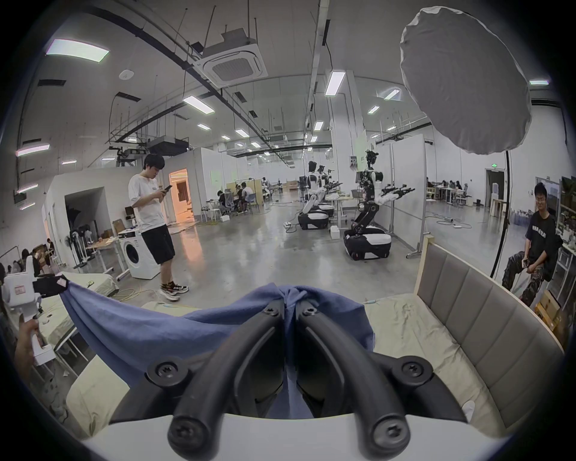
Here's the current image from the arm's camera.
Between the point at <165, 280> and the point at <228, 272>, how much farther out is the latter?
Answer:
0.67 meters
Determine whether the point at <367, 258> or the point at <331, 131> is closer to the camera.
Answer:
the point at <367, 258>
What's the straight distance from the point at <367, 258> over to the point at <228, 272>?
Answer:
2.04 meters
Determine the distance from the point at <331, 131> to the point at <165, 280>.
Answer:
6.19 meters
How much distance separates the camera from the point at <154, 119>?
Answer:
3.22 meters
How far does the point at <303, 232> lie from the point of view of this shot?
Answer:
3.84 meters
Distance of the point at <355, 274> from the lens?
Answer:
2.00 meters
